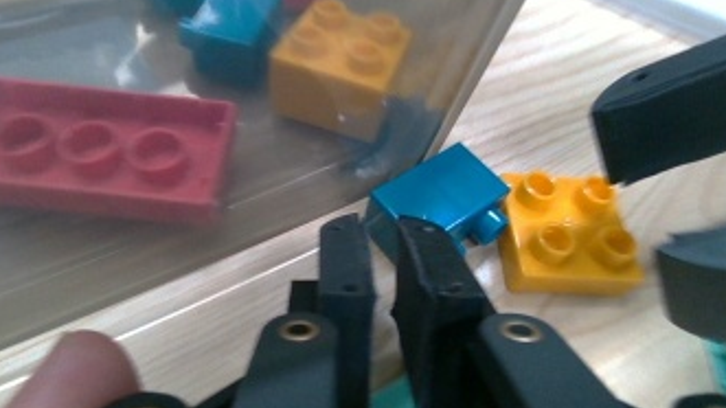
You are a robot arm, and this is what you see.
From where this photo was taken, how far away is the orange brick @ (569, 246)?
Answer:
I'd say 11.7 centimeters.
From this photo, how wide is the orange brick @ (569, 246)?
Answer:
3.0 centimeters wide.
